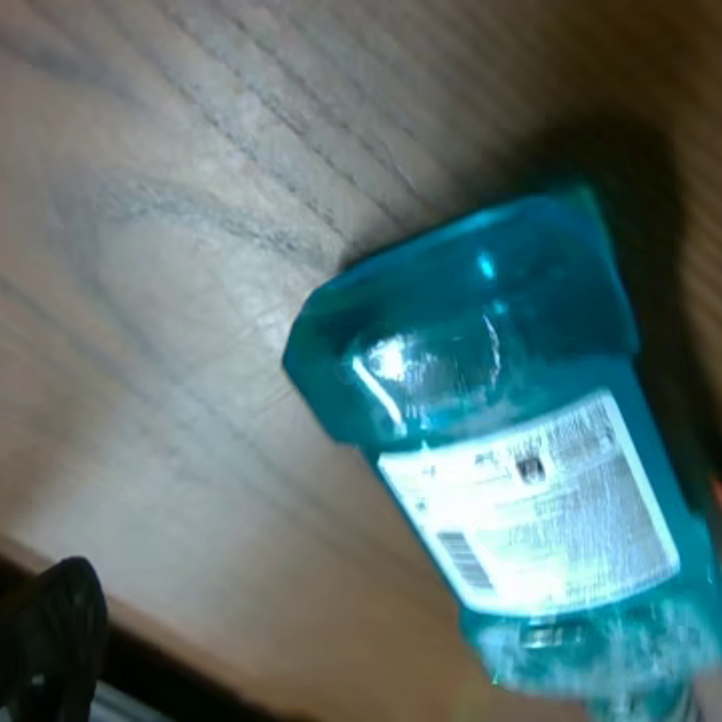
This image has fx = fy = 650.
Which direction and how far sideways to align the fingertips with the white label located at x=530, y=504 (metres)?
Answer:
right by 0.026
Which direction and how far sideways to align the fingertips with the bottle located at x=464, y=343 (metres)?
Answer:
right by 0.010
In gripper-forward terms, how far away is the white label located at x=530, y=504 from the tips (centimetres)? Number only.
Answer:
4.4
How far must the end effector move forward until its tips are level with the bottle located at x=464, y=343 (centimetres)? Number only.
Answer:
4.3
